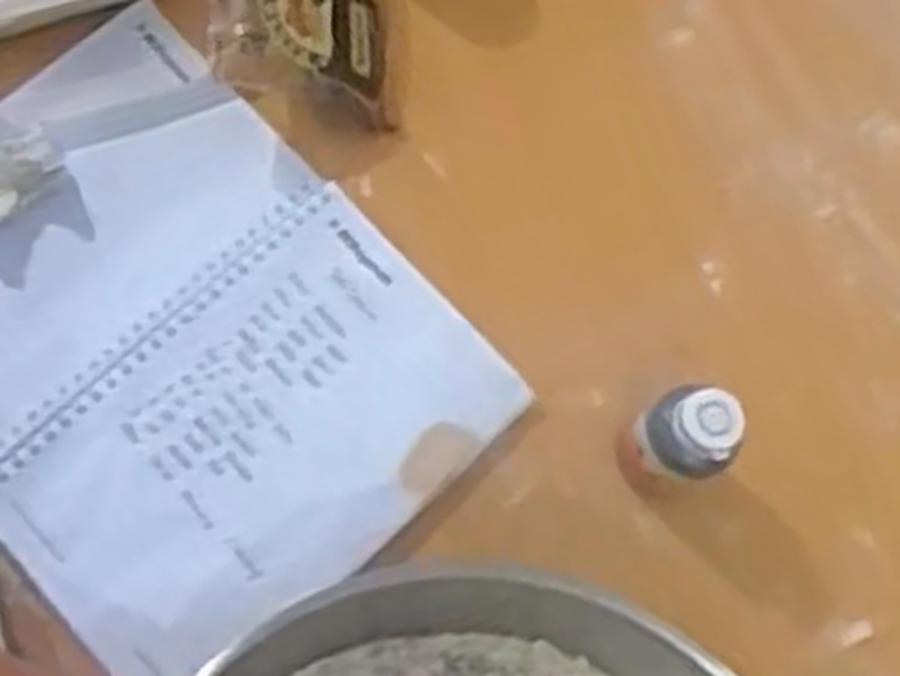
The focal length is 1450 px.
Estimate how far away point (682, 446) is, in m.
0.583
